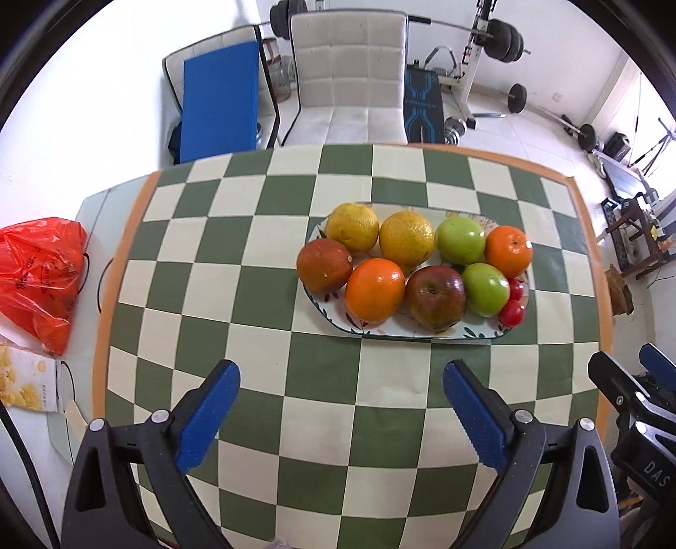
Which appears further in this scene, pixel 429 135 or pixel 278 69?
pixel 278 69

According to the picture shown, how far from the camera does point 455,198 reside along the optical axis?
0.329 m

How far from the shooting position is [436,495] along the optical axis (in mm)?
217

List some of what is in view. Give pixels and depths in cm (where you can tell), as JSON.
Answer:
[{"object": "red plastic bag", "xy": [39, 271]}, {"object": "snack box", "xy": [25, 386]}, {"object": "checkered tablecloth", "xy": [261, 296], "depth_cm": 30.2}]

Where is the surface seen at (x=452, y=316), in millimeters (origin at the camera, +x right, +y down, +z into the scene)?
(106, 28, 226)

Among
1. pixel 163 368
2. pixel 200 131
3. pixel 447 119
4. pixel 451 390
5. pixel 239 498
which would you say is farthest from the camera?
pixel 447 119

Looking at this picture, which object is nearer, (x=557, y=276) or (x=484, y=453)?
(x=484, y=453)

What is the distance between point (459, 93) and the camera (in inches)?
53.86

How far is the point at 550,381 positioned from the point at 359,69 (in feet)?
3.314

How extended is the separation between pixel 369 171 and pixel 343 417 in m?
0.325

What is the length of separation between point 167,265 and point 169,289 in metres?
0.039

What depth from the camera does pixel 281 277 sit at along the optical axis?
0.308m

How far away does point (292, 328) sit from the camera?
289mm

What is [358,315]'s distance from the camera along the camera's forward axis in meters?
0.246

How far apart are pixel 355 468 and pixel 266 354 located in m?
0.166

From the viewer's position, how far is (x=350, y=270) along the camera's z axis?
24.4 cm

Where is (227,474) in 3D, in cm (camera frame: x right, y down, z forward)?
(-13.8, 23.3, 23.5)

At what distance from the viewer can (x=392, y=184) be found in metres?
0.340
